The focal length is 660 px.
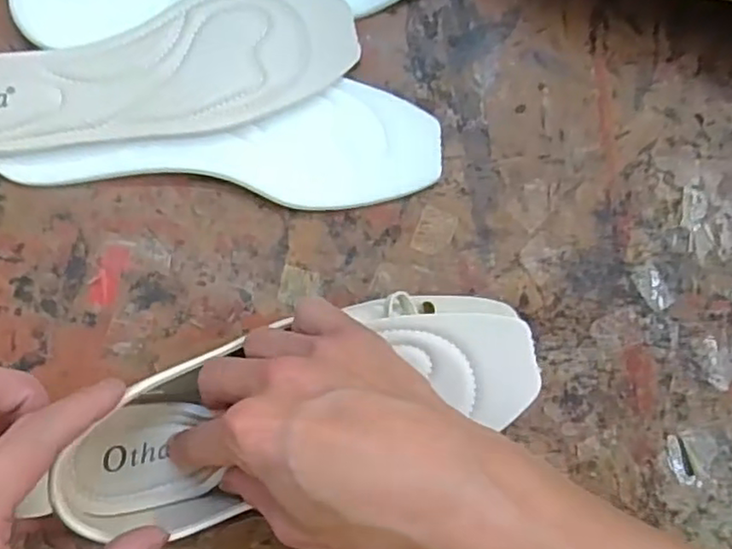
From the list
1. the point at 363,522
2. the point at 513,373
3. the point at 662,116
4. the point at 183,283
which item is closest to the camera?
the point at 363,522

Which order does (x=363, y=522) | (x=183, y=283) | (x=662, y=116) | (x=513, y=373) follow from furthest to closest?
(x=662, y=116)
(x=183, y=283)
(x=513, y=373)
(x=363, y=522)

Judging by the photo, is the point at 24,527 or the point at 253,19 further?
the point at 253,19

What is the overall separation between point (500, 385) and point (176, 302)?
18.0 centimetres

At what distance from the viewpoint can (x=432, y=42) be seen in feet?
1.33

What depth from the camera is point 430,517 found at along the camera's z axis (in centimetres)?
23.6

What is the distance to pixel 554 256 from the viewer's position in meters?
0.39

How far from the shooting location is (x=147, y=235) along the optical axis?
367 millimetres

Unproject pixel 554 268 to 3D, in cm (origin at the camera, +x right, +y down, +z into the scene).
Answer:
(10.9, -0.3, 39.1)

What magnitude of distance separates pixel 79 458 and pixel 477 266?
239 millimetres

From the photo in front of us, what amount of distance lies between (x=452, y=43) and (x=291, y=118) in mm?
110

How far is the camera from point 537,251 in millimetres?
392

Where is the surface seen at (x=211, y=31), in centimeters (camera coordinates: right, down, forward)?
(-8.5, -13.1, 37.1)

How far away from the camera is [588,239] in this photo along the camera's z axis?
395 mm

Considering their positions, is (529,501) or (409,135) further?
(409,135)

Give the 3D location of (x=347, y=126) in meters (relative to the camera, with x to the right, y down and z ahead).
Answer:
(-0.011, -0.083, 0.383)

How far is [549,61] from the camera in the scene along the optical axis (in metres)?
0.41

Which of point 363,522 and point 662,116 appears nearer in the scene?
point 363,522

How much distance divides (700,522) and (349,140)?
0.968 feet

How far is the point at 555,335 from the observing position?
1.273 ft

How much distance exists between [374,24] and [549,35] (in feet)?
0.35

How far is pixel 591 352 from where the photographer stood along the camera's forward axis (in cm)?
38.6

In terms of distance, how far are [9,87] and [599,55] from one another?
33.4cm
